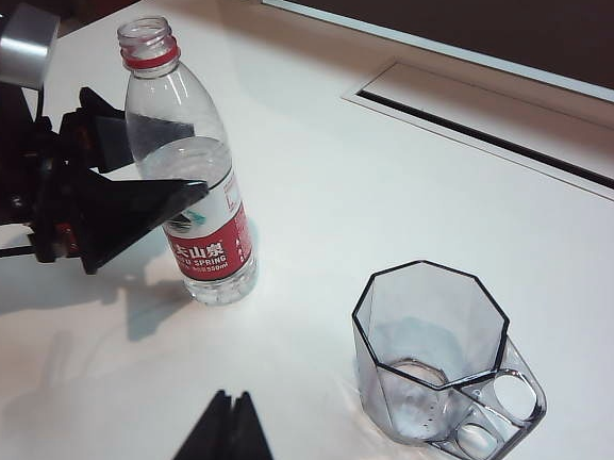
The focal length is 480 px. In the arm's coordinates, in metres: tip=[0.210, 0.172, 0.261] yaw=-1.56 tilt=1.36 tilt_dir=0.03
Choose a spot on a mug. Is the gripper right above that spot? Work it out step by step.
Mug: pixel (428, 364)
Spot straight below the gripper: below the picture
Error right in the picture ≈ 0.099 m
Error up in the picture ≈ 0.146 m
Picture right, in the arm's axes = (cos(yaw), sin(yaw)) = (cos(-1.56), sin(-1.56)) = (0.011, -1.000)
Picture up, in the arm's axes = (-sin(yaw), cos(yaw)) = (1.000, 0.011)
Move = error right × picture right + error up × picture up = 0.099 × (0.011, -1.000) + 0.146 × (1.000, 0.011) = (0.147, -0.097) m
Goal = tip + move = (0.210, 0.172) + (0.147, -0.097) = (0.357, 0.075) m
Length of the move = √(0.147² + (-0.097)²) = 0.176 m
Lined up (within 0.02 m)? 0.176 ≥ 0.02, so no
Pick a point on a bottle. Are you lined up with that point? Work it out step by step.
Bottle: pixel (213, 249)
Spot straight below the gripper: below the picture
Error right in the picture ≈ -0.054 m
Error up in the picture ≈ 0.196 m
Picture right, in the arm's axes = (cos(yaw), sin(yaw)) = (cos(-1.56), sin(-1.56)) = (0.011, -1.000)
Picture up, in the arm's axes = (-sin(yaw), cos(yaw)) = (1.000, 0.011)
Move = error right × picture right + error up × picture up = -0.054 × (0.011, -1.000) + 0.196 × (1.000, 0.011) = (0.195, 0.056) m
Goal = tip + move = (0.210, 0.172) + (0.195, 0.056) = (0.405, 0.228) m
Length of the move = √(0.195² + 0.056²) = 0.203 m
Lined up (within 0.02 m)? 0.203 ≥ 0.02, so no
